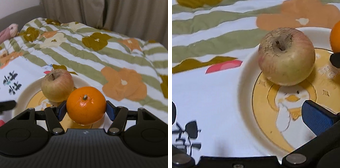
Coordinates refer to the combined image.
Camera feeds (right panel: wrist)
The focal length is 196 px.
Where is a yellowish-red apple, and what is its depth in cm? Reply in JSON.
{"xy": [286, 56], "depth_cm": 21.4}
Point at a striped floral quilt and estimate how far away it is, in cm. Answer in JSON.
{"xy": [214, 2], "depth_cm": 75.8}
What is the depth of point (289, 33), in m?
0.226
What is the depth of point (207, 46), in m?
0.622
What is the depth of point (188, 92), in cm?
28.8
